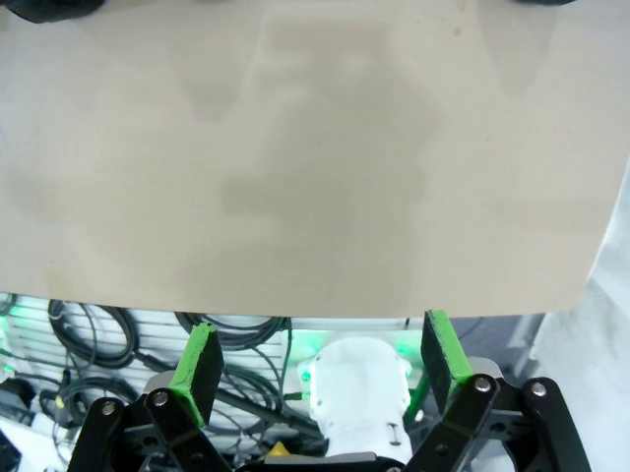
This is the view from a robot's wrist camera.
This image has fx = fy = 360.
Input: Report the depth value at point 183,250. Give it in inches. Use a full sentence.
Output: Point 183,250 appears at a camera distance of 11.9 in.
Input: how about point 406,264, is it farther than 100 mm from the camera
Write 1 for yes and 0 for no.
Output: 1
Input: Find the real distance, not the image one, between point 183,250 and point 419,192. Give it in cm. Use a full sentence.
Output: The segment joining point 183,250 and point 419,192 has a length of 20.8 cm.
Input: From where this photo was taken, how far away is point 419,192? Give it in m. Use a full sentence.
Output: Along the camera's viewing axis, point 419,192 is 0.282 m out.
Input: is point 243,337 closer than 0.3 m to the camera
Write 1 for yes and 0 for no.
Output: 0
